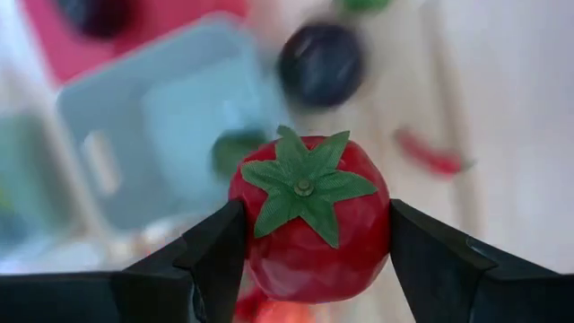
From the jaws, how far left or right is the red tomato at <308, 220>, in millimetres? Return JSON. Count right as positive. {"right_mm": -4}
